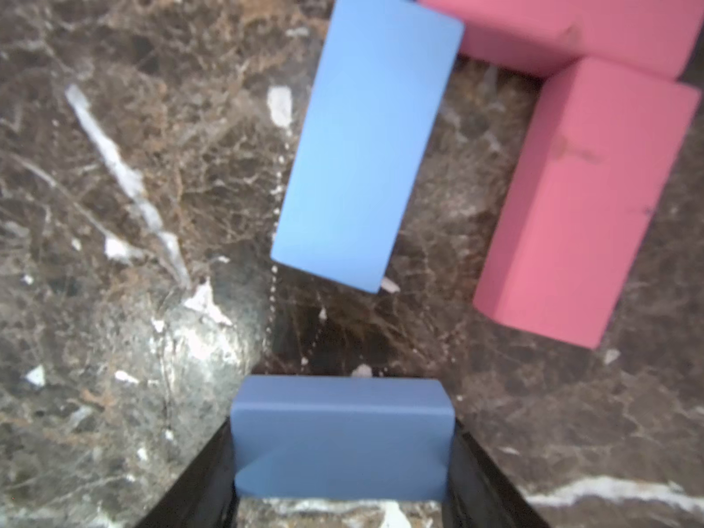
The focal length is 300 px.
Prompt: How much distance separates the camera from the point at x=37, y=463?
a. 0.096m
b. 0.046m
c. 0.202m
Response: a

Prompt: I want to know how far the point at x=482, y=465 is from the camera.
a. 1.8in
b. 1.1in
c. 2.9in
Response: c

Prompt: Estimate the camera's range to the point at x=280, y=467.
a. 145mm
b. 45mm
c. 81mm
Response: c

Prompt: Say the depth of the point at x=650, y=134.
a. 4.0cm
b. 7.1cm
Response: b

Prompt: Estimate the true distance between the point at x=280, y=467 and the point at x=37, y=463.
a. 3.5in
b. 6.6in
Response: a

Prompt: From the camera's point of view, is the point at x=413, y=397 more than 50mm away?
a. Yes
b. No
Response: a

